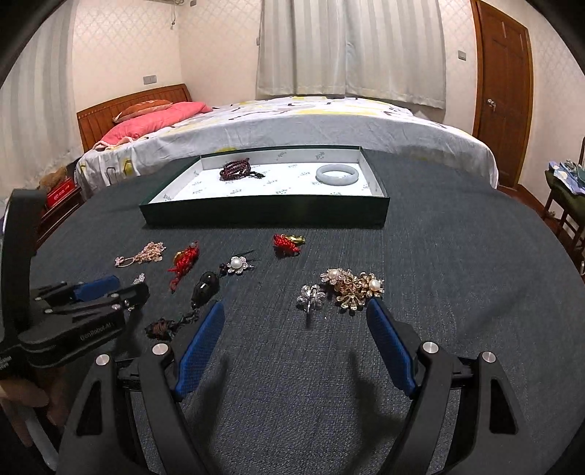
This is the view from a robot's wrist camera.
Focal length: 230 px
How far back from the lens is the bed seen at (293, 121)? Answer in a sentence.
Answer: The distance from the camera to the bed seen at (293, 121) comes out to 22.1 in.
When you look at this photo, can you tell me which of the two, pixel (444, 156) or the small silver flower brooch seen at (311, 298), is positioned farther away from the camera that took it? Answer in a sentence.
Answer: Between the small silver flower brooch seen at (311, 298) and pixel (444, 156), the one that lies farther from the camera is pixel (444, 156).
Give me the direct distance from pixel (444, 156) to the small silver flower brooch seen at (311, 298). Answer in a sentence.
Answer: In the real scene, pixel (444, 156) and the small silver flower brooch seen at (311, 298) are separated by 23.4 in, point to point.
